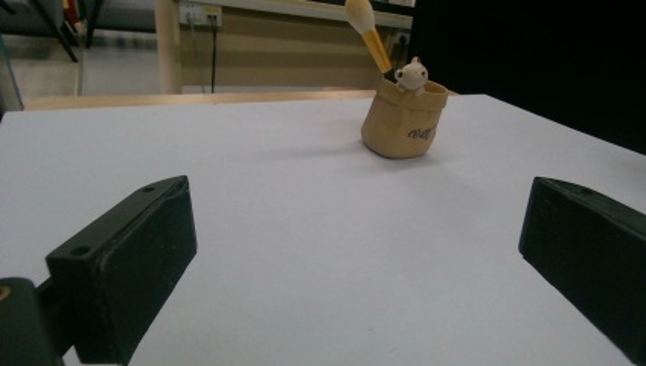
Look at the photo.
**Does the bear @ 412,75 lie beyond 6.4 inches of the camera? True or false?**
True

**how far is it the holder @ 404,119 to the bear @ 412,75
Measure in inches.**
Approximately 1.8 inches

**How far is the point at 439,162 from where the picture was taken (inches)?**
Approximately 14.8 inches

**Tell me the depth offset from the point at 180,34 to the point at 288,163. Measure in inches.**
Approximately -43.2 inches

